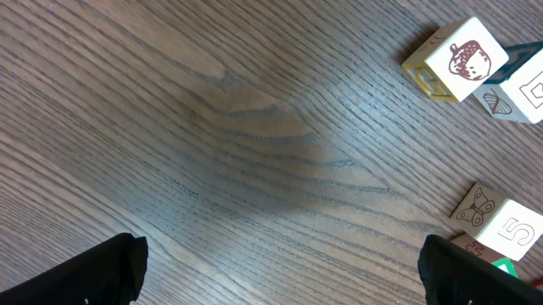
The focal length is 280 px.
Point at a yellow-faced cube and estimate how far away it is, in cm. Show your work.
Pixel: (461, 56)
Opposite edges: (432, 34), (478, 86)
Size in the image = sqrt((478 - 432)^2 + (86 - 34)^2) = 69 px
Physical size: about 3.7 cm
Distance = focal length * physical size / size in the image = 280 * 3.7 / 69 = 15.0 cm
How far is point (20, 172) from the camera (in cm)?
19.1
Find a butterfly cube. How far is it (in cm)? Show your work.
Pixel: (501, 223)
Opposite edges: (485, 245), (509, 199)
Size in the image = sqrt((509 - 485)^2 + (245 - 199)^2) = 52 px
Physical size: about 3.0 cm
Distance = focal length * physical size / size in the image = 280 * 3.0 / 52 = 16.2 cm
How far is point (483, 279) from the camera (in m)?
0.066
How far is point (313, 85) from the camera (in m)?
0.173
